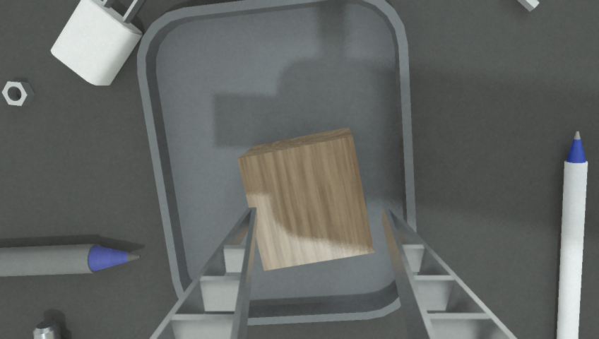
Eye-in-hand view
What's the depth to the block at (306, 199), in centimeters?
approx. 19.5 centimeters
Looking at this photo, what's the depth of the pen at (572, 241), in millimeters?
approx. 225 millimeters
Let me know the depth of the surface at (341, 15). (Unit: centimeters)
approx. 21.7 centimeters
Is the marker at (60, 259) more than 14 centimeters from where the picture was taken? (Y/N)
Y
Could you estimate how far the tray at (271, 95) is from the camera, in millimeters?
approx. 227 millimeters
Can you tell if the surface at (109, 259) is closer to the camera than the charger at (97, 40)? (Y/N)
N
